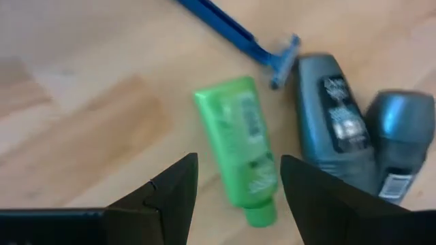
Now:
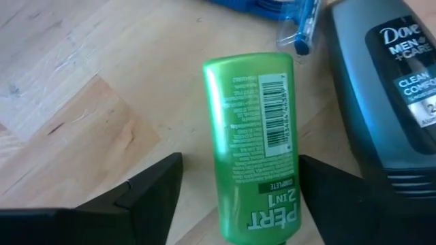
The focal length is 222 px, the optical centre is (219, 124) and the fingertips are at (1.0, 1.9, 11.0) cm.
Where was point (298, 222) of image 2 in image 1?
[277, 183]
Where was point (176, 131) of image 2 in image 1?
[187, 121]
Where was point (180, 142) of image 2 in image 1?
[189, 130]
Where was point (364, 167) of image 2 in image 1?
[306, 157]
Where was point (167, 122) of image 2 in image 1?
[181, 114]
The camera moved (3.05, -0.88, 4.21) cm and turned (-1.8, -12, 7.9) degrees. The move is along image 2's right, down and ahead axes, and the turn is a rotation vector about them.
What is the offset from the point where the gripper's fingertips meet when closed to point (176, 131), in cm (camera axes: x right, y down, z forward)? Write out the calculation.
Match in image 1: (187, 121)
Lens distortion: small
Corrected for the turn = (187, 121) rotated by (1.8, 12, -7.9) degrees = (233, 115)
Disparity in x = 233 − 176 = 57 px
Pixels from centre = 233 − 219 = 14 px
Depth = (focal length × move right − pixels from centre × move ahead) / disparity = (222 × 3.05 − 14 × 4.21) / 57 = (677.1 − 58.94) / 57 = 618.16 / 57 = 10.8 cm
Right of the camera = (x − centre x) × depth / focal length = (176 − 219) × 10.8 / 222 = -2.1 cm
Down from the camera = (y − centre y) × depth / focal length = (131 − 124) × 10.8 / 222 = 0.3 cm
Offset = (right, down, depth) − fingertips = (-2.1, 0.3, 10.8) − (1.0, 1.9, 11.0) = (-3.1, -1.6, -0.2) cm
Is that point where the fingertips would close? maybe
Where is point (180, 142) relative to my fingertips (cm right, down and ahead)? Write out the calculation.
Match in image 1: (189, 130)
Lens distortion: small
Corrected for the turn = (189, 130) rotated by (1.8, 12, -7.9) degrees = (236, 124)
Disparity in x = 236 − 180 = 56 px
Pixels from centre = 236 − 219 = 17 px
Depth = (focal length × move right − pixels from centre × move ahead) / disparity = (222 × 3.05 − 17 × 4.21) / 56 = (677.1 − 71.57) / 56 = 605.53 / 56 = 10.8 cm
Right of the camera = (x − centre x) × depth / focal length = (180 − 219) × 10.8 / 222 = -1.9 cm
Down from the camera = (y − centre y) × depth / focal length = (142 − 124) × 10.8 / 222 = 0.9 cm
Offset = (right, down, depth) − fingertips = (-1.9, 0.9, 10.8) − (1.0, 1.9, 11.0) = (-2.9, -1.0, -0.2) cm
Is that point where the fingertips would close? maybe
